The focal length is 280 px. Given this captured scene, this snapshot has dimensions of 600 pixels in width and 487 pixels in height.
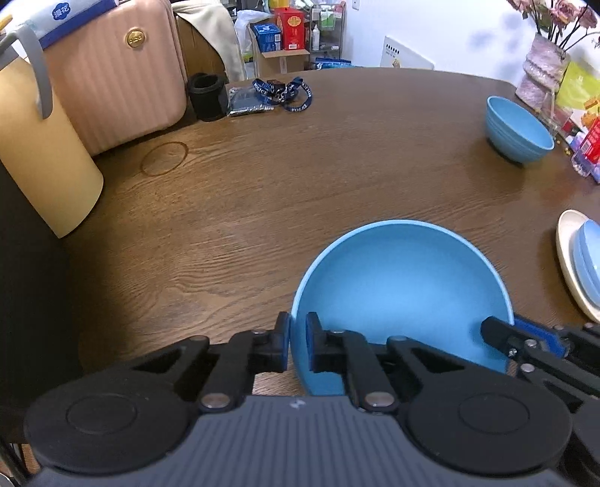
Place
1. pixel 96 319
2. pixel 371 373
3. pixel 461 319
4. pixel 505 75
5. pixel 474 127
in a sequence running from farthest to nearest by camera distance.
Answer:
pixel 505 75
pixel 474 127
pixel 96 319
pixel 461 319
pixel 371 373

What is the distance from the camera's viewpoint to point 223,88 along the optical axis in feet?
1.254

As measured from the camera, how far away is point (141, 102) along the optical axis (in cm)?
32.5

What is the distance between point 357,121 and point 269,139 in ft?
0.471

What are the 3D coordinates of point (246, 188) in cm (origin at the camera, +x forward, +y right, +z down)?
(32.5, -6.2, -7.4)

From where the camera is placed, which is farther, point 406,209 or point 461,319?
point 406,209

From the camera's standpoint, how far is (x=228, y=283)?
0.262 m

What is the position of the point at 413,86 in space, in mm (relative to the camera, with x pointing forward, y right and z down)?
(485, 243, -347)

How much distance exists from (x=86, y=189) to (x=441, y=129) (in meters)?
0.557

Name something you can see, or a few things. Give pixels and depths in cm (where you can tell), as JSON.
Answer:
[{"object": "large blue bowl", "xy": [403, 289], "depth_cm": 19.3}, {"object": "black cup", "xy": [208, 96], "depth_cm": 36.3}, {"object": "brown wooden table", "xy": [263, 195], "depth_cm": 31.8}, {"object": "cream plate", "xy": [566, 255]}, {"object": "blue lanyard", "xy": [285, 94], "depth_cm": 41.3}, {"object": "pink suitcase", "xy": [116, 75], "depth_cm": 27.0}]

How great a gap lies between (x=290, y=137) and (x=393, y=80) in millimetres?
316

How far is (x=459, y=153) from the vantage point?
0.372 metres

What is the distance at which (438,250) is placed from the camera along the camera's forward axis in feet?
0.580

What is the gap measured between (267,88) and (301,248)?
1.047 ft

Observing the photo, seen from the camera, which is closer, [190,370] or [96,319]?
[190,370]

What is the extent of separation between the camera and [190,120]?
409mm

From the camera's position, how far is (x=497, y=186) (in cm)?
33.8

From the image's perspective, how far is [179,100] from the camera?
355 mm
